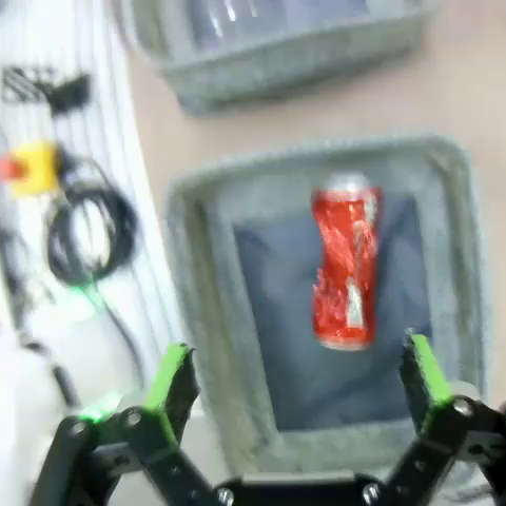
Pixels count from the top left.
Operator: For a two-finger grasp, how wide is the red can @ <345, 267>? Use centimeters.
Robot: Just about 4.4 cm.
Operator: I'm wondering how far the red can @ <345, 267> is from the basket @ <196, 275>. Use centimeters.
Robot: That's roughly 11.5 cm.
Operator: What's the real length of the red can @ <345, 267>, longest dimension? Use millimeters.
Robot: Maybe 142 mm.
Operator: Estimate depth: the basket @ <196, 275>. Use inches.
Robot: Somewhere near 11.6 in.
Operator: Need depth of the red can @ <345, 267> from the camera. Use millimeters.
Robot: I'd estimate 290 mm.
